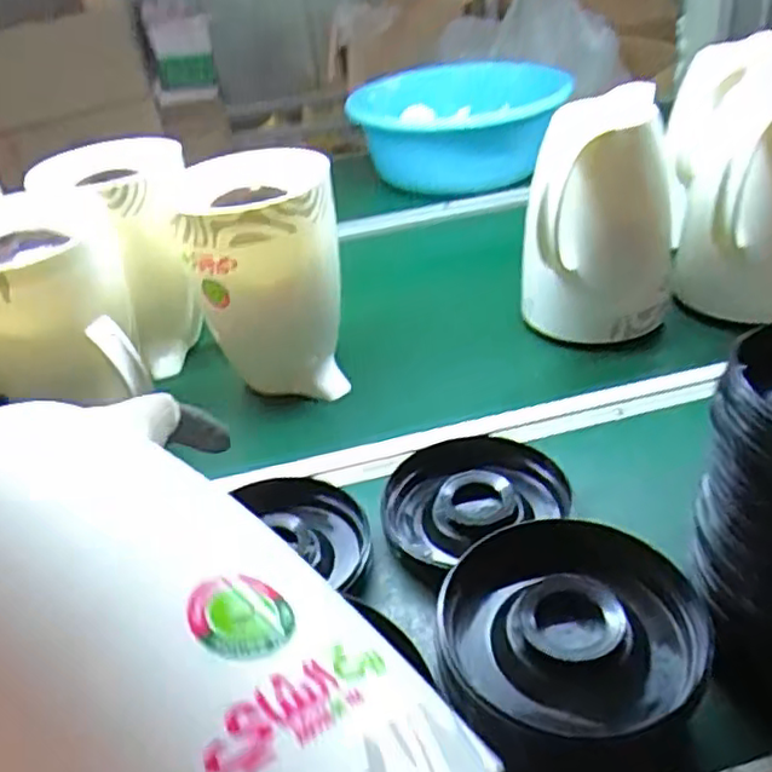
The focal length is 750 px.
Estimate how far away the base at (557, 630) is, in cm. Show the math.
Endpoints: (437, 630), (711, 630)
True size: about 17.0 cm
Size in pixels = 711 - 437 = 274 px
Distance = focal length * true size / size in pixels = 750 * 17.0 / 274 = 46.5 cm
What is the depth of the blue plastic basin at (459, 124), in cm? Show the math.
Endpoints: (344, 112), (573, 89)
True size: about 39.5 cm
Size in pixels = sqrt((573 - 344)^2 + (112 - 89)^2) = 230 px
Distance = focal length * true size / size in pixels = 750 * 39.5 / 230 = 128.8 cm
